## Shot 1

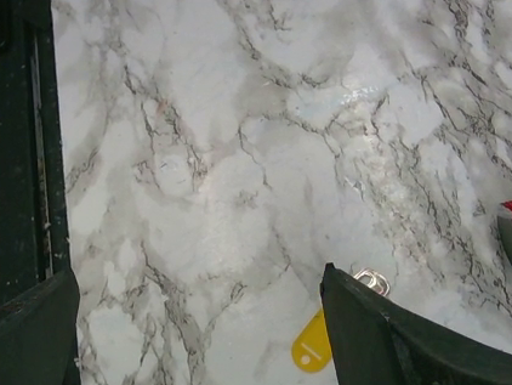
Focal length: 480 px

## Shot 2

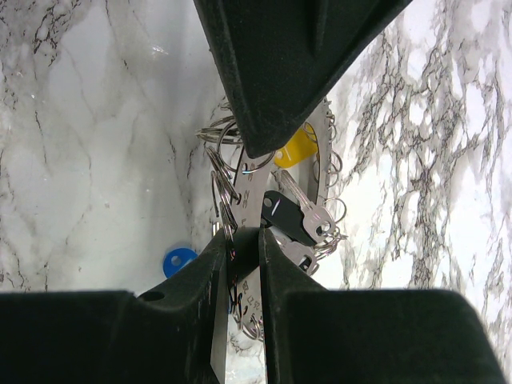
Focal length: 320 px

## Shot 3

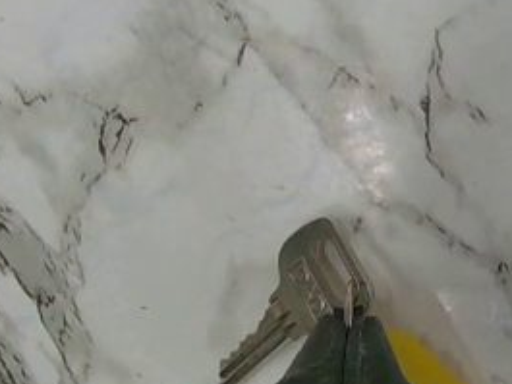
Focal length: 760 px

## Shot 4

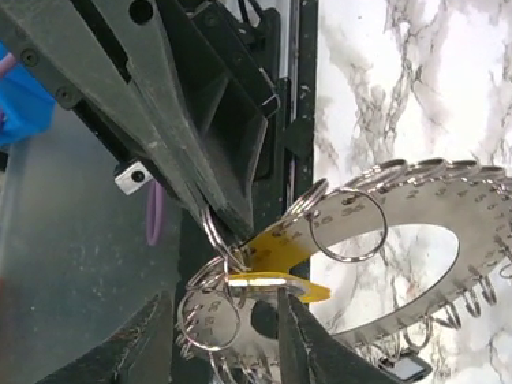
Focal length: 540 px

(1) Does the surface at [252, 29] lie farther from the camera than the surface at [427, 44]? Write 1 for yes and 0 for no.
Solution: 1
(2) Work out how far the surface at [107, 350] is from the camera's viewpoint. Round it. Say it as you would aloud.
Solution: Ten centimetres.
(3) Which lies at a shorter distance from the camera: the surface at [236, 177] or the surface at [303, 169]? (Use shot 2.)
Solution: The surface at [236, 177].
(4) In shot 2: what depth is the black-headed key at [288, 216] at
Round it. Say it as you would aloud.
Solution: Twenty centimetres.
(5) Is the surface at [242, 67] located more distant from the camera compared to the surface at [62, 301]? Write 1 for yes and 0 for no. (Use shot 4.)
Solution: 0
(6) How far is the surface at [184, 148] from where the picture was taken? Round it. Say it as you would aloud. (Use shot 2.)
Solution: Nineteen centimetres.
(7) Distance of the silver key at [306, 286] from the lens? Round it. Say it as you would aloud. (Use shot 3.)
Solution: Sixteen centimetres.
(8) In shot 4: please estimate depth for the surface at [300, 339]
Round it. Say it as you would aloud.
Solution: Eleven centimetres.
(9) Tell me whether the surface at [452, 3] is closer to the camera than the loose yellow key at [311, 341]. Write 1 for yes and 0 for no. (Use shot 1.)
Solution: 0
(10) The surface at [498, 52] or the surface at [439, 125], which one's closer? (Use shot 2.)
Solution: The surface at [439, 125].
